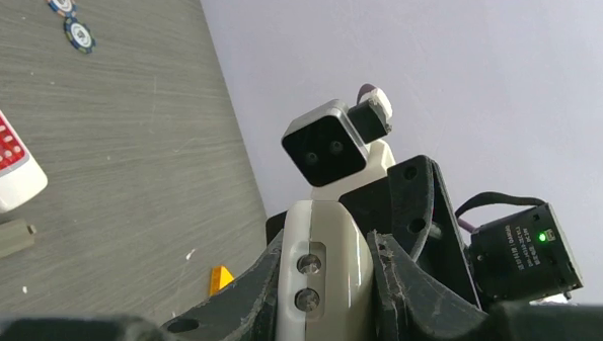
Estimate the distance from the camera to the point at (48, 219). I need it in centimetres. Leave out the unit. 40.8
what's the real distance the point at (62, 257) to the point at (209, 323)
I need it in centimetres. Leave out the unit. 39.3
Estimate depth: the point at (62, 257). I need it in centimetres. Leave out the unit. 41.0
Which is the more faraway one, the point at (209, 323) or the point at (569, 179)? point at (569, 179)
nearer the camera? the point at (170, 199) or the point at (533, 283) point at (533, 283)
Say whether the point at (187, 74) is located less than 150 centimetres from the camera that shot this. Yes
